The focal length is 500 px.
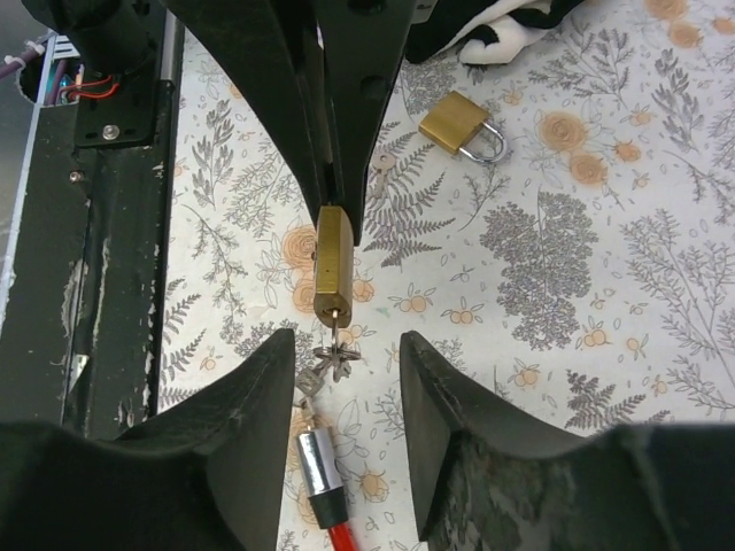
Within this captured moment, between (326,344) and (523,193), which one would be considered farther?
(523,193)

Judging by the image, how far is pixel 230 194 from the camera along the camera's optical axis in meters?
0.414

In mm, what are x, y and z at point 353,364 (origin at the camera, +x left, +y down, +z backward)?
(11, 65, -363)

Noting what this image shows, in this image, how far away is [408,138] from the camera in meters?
0.429

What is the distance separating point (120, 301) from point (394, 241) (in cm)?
22.1

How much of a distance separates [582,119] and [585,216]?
3.67 inches

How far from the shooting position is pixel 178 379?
361mm

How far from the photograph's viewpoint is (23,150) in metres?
0.432

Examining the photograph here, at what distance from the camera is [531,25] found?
42.5 centimetres

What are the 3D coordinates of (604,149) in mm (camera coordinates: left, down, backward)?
(-198, -105, -421)

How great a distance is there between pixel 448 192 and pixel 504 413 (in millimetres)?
340

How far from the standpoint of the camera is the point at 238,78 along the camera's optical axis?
123 mm

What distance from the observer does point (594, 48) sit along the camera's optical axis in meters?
0.459

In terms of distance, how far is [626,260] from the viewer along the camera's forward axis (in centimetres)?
38.6

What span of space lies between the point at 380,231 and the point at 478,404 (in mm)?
314

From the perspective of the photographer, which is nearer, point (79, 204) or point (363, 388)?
point (363, 388)

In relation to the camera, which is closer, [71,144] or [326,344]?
[326,344]

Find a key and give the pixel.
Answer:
(334, 351)
